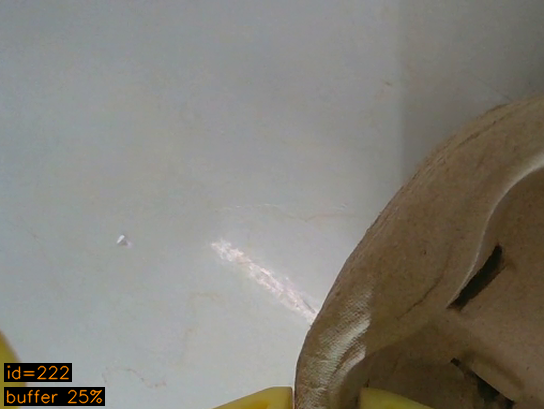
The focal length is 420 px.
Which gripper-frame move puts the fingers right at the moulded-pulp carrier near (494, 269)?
Right by 45 millimeters, up by 20 millimeters, forward by 30 millimeters
